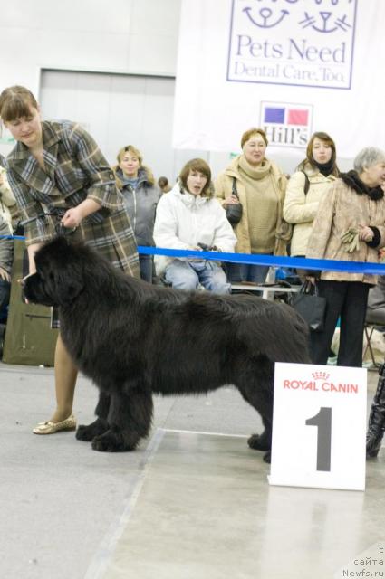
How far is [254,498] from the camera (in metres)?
2.68

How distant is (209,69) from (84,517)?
15.5 feet

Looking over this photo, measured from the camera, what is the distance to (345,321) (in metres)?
4.47

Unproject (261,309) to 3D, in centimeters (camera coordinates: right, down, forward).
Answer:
(31, 9, 314)

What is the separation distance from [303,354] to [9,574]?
168 cm

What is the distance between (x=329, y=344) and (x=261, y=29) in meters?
3.00

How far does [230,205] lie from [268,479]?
3.08m

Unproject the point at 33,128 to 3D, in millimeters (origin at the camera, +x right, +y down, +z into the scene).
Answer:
(-722, -729, 3207)

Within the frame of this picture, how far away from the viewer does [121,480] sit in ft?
9.13

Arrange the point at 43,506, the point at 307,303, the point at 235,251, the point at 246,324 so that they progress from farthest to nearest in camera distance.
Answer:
the point at 235,251 → the point at 307,303 → the point at 246,324 → the point at 43,506

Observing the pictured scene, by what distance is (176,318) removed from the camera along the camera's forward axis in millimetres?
3172

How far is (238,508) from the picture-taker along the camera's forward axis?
2.55 m

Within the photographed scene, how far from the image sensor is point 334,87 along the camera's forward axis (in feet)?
20.0

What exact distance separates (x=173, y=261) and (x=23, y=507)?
128 inches

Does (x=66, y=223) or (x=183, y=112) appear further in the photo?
(x=183, y=112)

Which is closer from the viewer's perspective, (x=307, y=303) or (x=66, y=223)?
(x=66, y=223)

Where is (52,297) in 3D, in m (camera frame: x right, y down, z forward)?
(-0.62, 0.03, 3.13)

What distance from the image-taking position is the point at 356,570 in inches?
80.0

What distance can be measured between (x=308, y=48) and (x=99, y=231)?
345cm

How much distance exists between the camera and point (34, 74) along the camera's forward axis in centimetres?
1012

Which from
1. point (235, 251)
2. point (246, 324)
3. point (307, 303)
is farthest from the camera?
point (235, 251)

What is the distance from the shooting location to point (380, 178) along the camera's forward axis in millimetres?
4215
